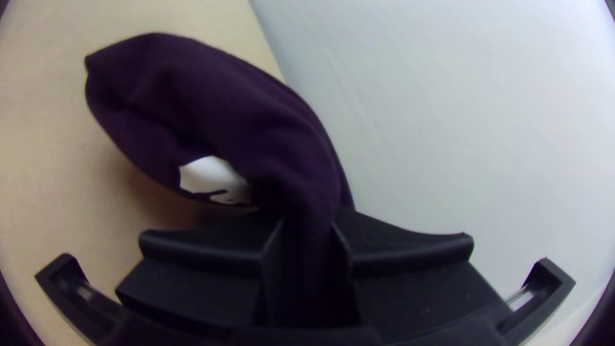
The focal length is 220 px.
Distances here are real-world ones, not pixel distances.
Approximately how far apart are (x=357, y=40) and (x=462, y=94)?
0.22 m

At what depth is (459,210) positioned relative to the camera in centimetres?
32.5

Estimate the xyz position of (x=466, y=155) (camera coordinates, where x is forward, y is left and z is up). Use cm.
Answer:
(31.5, -28.0, -1.5)

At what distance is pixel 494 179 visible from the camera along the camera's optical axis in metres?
0.29

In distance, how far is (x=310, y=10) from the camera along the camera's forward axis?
1.372 ft

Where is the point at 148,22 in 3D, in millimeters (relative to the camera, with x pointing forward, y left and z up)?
(190, 202, 159)

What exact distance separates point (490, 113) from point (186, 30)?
507 millimetres

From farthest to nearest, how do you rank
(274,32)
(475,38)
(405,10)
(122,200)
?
(274,32) > (405,10) > (475,38) > (122,200)

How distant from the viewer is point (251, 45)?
38.2 cm

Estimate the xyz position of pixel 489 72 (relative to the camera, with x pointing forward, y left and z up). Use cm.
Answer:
(27.6, -32.5, 13.3)

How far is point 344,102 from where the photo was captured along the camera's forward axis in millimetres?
408

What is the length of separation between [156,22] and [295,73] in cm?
29.7

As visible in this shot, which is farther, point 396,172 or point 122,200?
point 396,172

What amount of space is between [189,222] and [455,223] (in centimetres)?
42.3

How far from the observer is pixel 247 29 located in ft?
1.31

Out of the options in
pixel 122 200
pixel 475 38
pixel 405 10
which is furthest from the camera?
pixel 405 10

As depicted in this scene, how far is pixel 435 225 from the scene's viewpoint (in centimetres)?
34.7

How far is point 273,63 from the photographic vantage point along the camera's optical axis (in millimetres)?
424

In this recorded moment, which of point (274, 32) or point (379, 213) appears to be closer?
point (379, 213)

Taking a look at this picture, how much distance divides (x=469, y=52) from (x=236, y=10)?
477mm

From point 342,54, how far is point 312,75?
0.07 m

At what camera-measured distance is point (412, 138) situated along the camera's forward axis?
359 mm

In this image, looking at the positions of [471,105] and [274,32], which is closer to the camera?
[471,105]
